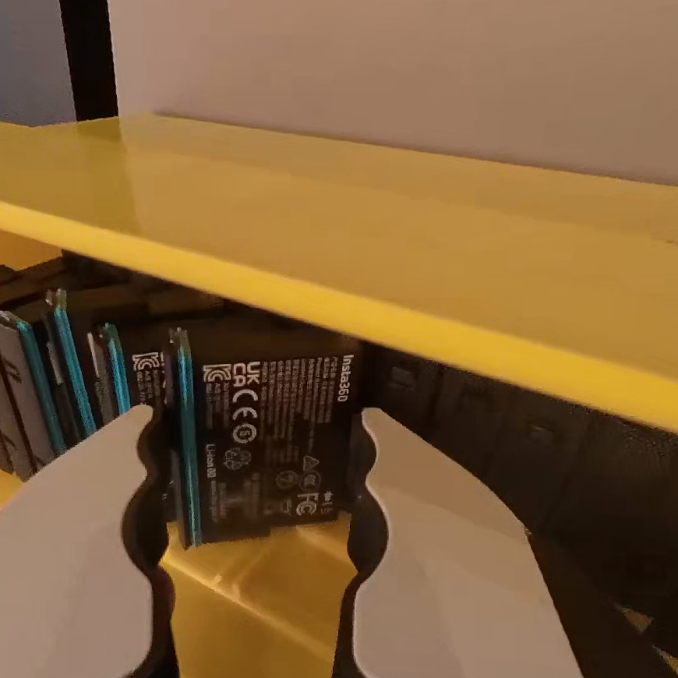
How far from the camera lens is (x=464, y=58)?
152 millimetres

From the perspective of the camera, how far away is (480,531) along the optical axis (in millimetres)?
93

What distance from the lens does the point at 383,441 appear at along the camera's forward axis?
11.4 cm

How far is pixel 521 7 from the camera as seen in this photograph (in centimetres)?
14.4

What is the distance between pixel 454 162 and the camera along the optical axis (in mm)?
151

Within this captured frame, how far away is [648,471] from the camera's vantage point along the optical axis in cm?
11.8

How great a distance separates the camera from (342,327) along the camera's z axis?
62 mm

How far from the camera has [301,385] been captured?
0.13 m

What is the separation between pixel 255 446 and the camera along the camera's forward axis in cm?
13.3

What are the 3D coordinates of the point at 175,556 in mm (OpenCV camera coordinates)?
(-43, 58, 151)
